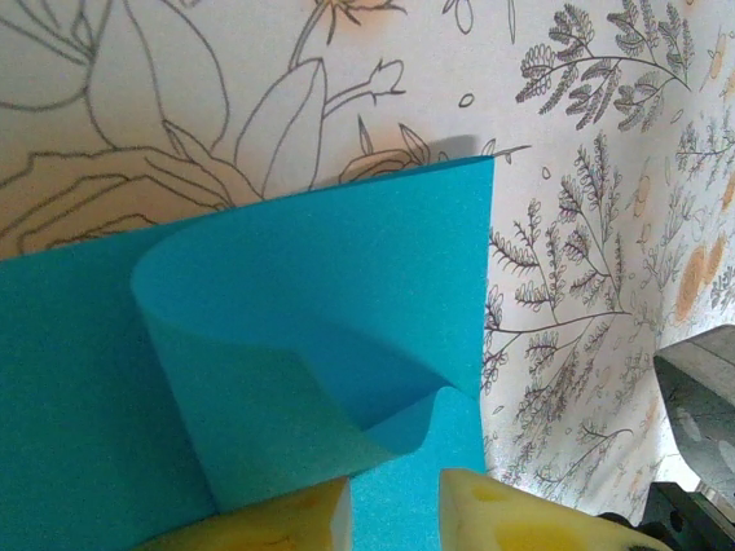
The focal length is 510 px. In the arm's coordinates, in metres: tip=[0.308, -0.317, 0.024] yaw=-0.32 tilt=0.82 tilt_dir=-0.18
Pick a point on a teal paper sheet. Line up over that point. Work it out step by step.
Teal paper sheet: at (312, 322)
Spot straight below the gripper: (380, 486)
Error right in the image ≈ -0.014 m
Error up in the image ≈ 0.038 m
Image right, in the arm's axes = (cos(yaw), sin(yaw)) = (cos(-0.32), sin(-0.32)) = (0.949, -0.315)
Image up, in the arm's axes = (-sin(yaw), cos(yaw)) = (0.315, 0.949)
Move = error right × image right + error up × image up = -0.014 × (0.949, -0.315) + 0.038 × (0.315, 0.949) = (-0.001, 0.040) m
Target = tip + move = (0.308, -0.317) + (-0.001, 0.040) = (0.307, -0.277) m
Distance to move = √((-0.001)² + 0.040²) = 0.040 m
Lined up before the move (within 0.02 m)? 0.040 ≥ 0.02, so no
